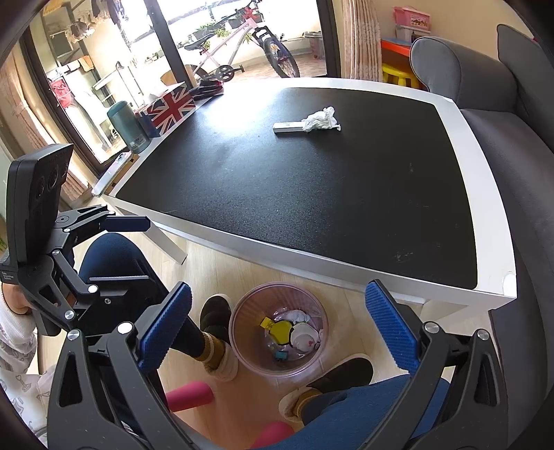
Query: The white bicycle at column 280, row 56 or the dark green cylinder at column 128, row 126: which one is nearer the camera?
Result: The closer one is the dark green cylinder.
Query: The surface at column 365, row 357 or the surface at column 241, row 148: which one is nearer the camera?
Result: The closer one is the surface at column 241, row 148.
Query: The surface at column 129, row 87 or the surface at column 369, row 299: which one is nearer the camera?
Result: The closer one is the surface at column 369, row 299.
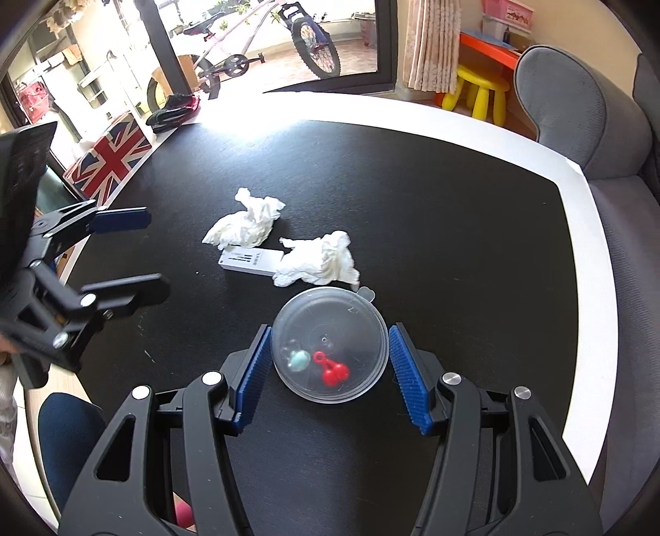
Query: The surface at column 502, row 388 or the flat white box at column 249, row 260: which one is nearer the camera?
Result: The closer one is the surface at column 502, row 388.
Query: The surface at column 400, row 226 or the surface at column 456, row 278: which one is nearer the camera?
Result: The closer one is the surface at column 456, row 278.
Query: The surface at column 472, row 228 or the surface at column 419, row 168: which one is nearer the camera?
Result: The closer one is the surface at column 472, row 228.
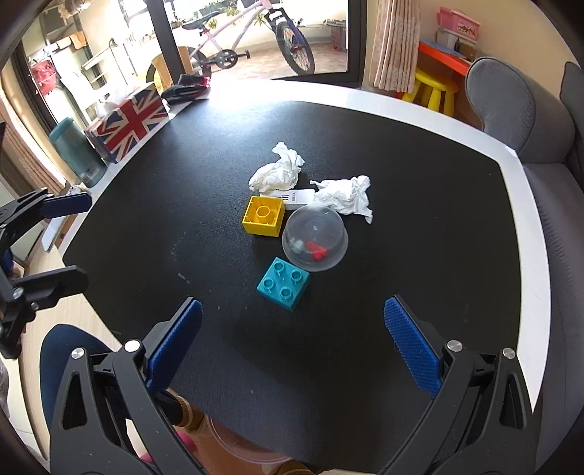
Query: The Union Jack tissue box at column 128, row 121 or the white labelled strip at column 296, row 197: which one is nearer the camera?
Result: The closer one is the white labelled strip.
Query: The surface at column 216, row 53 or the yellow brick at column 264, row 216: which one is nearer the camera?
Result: The closer one is the yellow brick at column 264, row 216.
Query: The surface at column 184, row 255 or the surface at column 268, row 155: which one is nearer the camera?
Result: The closer one is the surface at column 184, row 255.
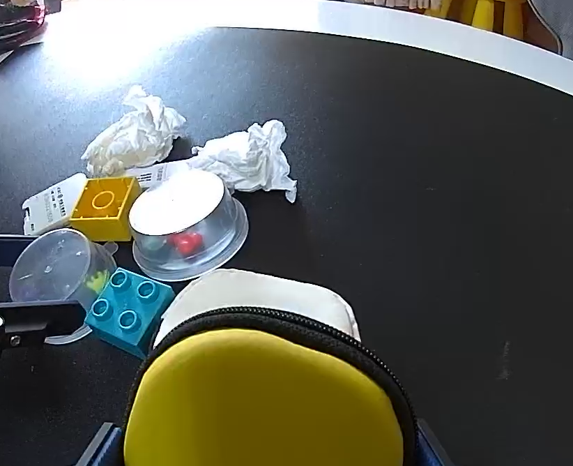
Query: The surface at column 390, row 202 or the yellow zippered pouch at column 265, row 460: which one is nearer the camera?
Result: The closer one is the yellow zippered pouch at column 265, row 460.
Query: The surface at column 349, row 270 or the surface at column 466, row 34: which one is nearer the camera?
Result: The closer one is the surface at column 349, row 270.
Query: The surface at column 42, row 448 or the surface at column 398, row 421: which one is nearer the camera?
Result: The closer one is the surface at column 398, row 421.
